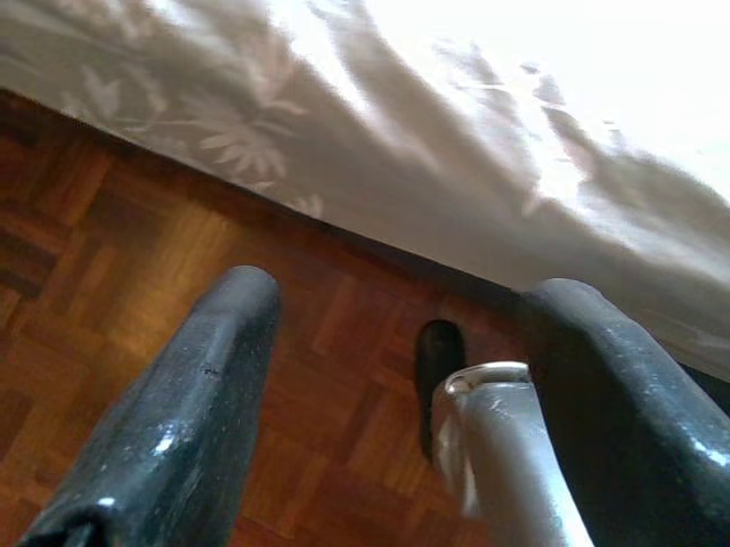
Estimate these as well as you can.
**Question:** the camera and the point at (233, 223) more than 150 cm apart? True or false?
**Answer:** False.

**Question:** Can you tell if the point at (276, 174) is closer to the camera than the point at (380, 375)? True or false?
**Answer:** True.

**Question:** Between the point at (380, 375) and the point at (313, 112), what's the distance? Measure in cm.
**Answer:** 47.1

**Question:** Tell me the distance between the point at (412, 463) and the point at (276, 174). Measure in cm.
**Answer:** 48.1

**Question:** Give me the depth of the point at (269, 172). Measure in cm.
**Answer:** 39.2

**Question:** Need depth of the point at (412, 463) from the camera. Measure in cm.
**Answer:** 67.0

